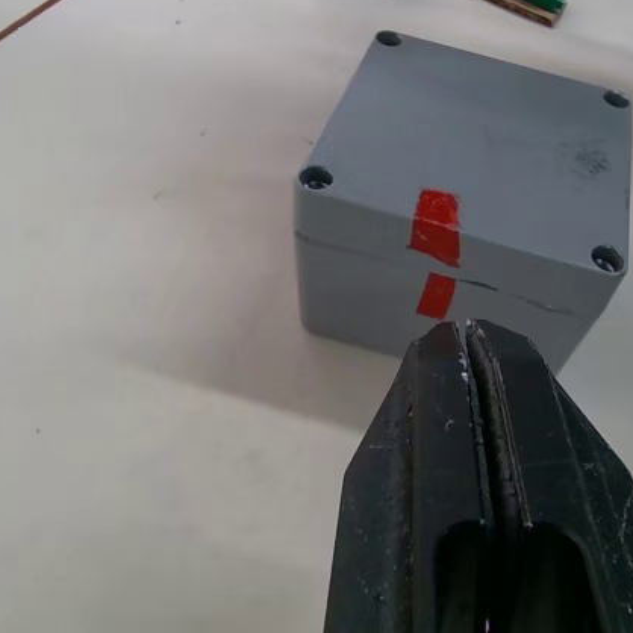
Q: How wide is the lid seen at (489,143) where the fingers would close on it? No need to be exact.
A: It's about 3 in across.
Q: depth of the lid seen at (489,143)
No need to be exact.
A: About 6 in.
